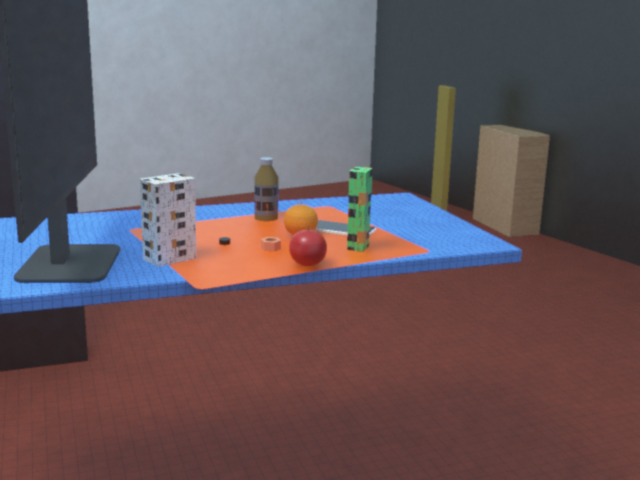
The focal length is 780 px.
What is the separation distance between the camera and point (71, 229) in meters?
1.803

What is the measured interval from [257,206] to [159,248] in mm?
403

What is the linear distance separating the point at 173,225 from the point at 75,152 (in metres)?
0.255

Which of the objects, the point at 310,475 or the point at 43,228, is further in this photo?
the point at 310,475

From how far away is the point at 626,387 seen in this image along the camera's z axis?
277.9cm

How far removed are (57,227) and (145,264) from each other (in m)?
0.184

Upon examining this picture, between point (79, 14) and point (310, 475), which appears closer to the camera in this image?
point (79, 14)

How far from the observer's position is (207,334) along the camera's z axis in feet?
10.298

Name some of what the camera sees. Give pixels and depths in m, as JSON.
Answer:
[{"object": "nut", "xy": [271, 244], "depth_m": 1.673}, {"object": "box", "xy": [359, 208], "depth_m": 1.664}]

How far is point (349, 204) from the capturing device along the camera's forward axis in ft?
5.475

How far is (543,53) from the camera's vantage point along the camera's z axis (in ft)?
14.633

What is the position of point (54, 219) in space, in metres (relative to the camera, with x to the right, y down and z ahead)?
(-0.512, -0.039, 1.507)

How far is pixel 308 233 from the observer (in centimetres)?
156.5

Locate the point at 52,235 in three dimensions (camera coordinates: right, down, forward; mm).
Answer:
(-518, -9, 1516)

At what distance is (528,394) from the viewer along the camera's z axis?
2.712 metres

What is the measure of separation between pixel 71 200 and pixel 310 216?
4.146 feet

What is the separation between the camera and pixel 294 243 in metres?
1.562

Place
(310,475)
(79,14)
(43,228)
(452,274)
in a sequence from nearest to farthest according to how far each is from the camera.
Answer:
1. (79,14)
2. (43,228)
3. (310,475)
4. (452,274)
